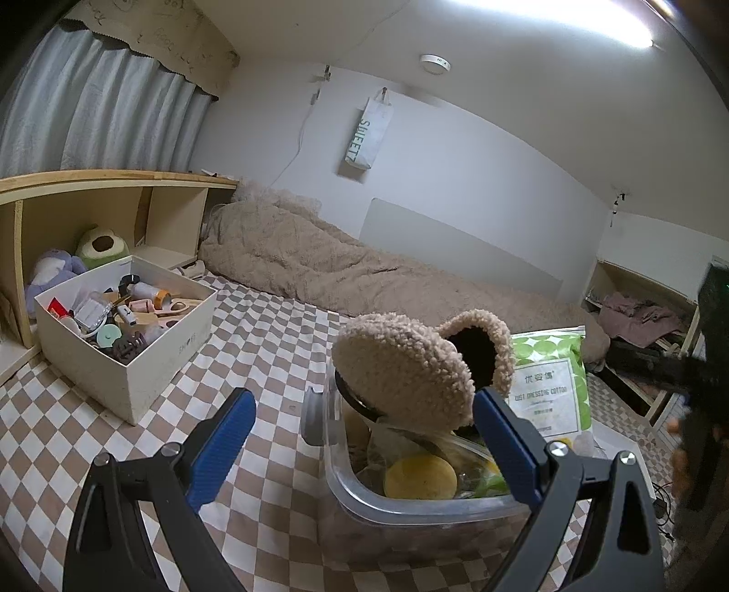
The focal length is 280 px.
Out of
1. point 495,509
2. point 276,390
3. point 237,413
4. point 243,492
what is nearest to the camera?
point 237,413

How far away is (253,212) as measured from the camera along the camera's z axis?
889 mm

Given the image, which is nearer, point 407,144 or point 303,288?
point 303,288

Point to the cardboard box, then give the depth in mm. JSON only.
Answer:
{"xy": [151, 360], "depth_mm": 309}

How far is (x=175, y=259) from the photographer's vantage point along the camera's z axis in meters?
0.758

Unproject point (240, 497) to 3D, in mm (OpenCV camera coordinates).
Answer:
(-156, 240, 278)

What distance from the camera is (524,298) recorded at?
45.87 inches

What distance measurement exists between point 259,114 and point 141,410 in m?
1.236

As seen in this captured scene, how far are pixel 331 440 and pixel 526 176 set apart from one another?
57.75 inches

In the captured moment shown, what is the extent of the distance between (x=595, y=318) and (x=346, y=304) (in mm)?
1428

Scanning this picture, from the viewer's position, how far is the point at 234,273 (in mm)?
841

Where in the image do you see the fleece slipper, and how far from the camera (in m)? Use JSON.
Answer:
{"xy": [410, 369], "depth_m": 0.175}

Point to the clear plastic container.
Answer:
(410, 497)

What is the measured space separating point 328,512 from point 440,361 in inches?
8.65

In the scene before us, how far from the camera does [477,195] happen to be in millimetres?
1146

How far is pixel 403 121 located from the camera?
1.013 m

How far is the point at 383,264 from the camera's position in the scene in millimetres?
1046

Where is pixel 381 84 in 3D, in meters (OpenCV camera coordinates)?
(0.090, -1.008, 0.938)

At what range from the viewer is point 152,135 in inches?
25.51

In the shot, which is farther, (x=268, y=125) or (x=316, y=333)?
(x=268, y=125)
